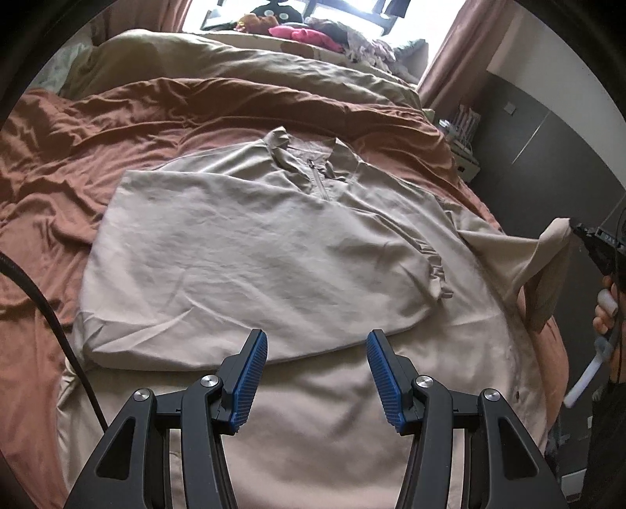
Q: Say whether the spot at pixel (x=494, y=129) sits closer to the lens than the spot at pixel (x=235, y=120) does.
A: No.
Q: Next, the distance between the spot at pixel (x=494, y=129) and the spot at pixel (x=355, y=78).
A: 119.0 centimeters.
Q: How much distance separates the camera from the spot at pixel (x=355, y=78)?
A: 68.6 centimeters.
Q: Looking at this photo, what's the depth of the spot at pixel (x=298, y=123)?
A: 49.1 centimeters.
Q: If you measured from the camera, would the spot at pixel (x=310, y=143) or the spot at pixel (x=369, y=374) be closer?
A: The spot at pixel (x=369, y=374).
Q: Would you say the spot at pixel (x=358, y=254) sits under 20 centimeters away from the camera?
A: No.
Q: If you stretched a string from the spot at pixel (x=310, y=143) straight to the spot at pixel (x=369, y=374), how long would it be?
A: 45.3 centimeters.
